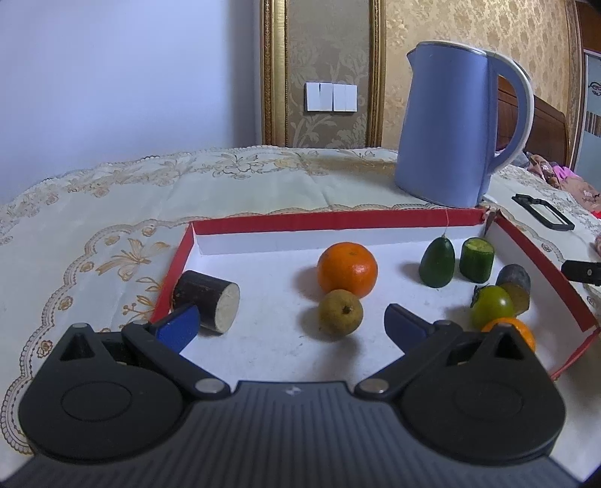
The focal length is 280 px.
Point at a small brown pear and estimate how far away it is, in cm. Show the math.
Position in the image: (340, 314)
Endpoints: (329, 333), (351, 293)
Size in pixels = √((351 - 329)² + (333 - 293)²) = 46 px
Actual size ≈ 2.8 cm
Distance = focal length · actual size / size in pixels = 280 · 2.8 / 46 = 17.0 cm
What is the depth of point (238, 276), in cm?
22.0
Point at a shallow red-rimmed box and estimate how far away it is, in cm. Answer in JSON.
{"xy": [375, 217], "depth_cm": 24.8}
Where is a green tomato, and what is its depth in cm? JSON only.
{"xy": [492, 306], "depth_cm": 15.1}
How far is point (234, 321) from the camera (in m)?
0.18
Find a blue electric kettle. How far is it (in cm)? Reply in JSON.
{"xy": [450, 124], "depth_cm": 29.8}
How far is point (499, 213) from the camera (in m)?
0.25
